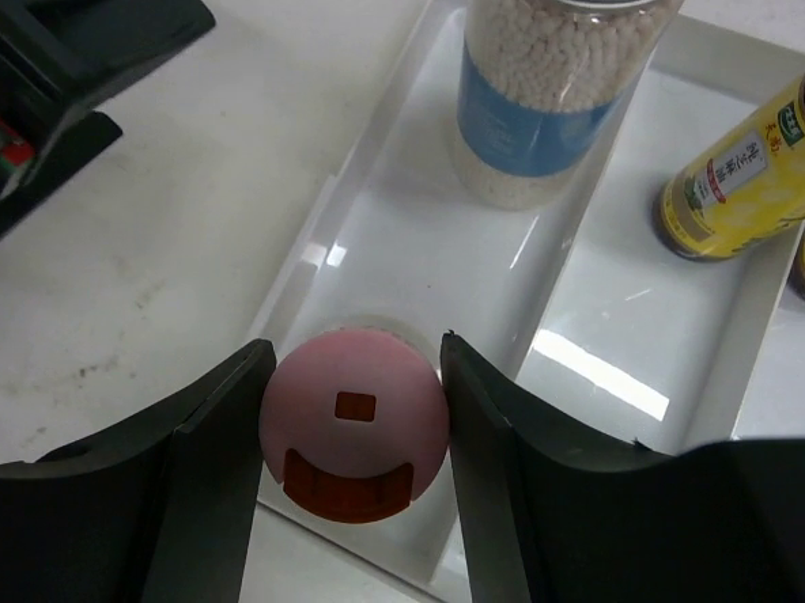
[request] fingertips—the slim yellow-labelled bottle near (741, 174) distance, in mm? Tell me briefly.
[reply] Looks like 149 mm.
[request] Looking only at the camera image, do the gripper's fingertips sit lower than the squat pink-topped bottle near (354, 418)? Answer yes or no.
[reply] No.
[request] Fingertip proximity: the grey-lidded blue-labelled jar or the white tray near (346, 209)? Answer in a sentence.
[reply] It's the grey-lidded blue-labelled jar.
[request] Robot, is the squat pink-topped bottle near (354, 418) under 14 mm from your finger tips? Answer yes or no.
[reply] No.
